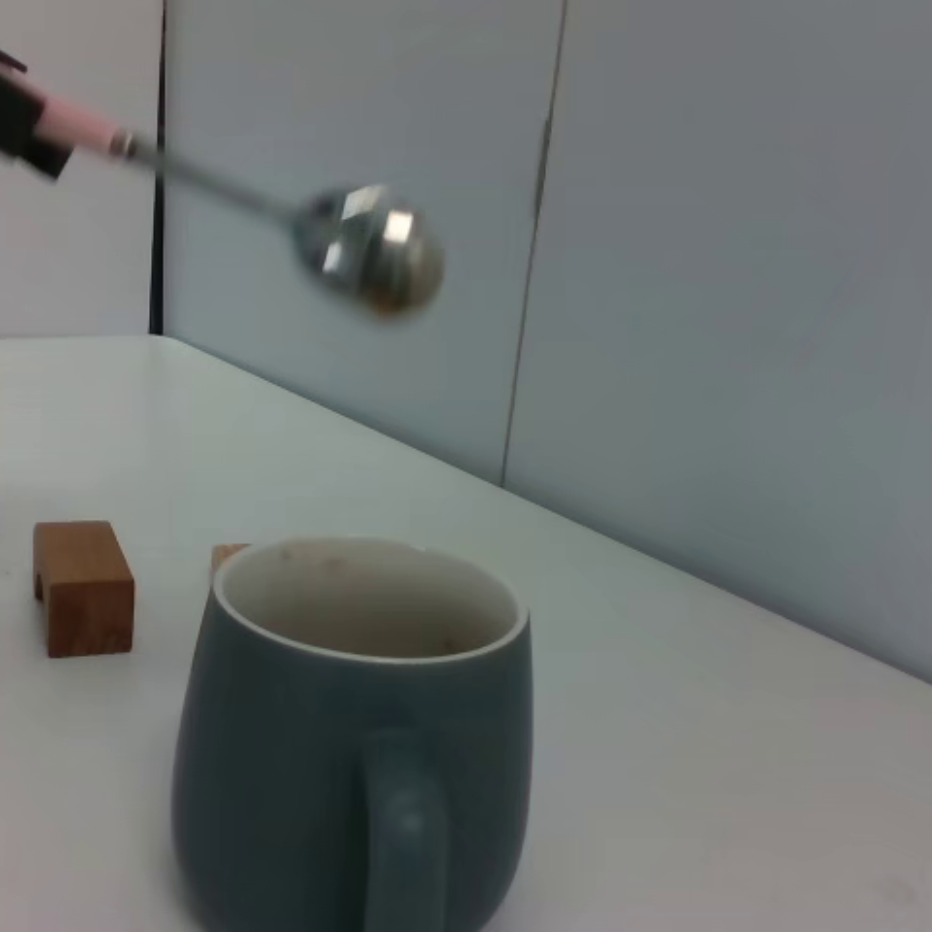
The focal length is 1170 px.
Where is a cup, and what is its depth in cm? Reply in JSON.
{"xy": [350, 795], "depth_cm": 25.2}
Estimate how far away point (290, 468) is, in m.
0.660
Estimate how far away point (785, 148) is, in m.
0.510
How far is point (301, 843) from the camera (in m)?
0.257
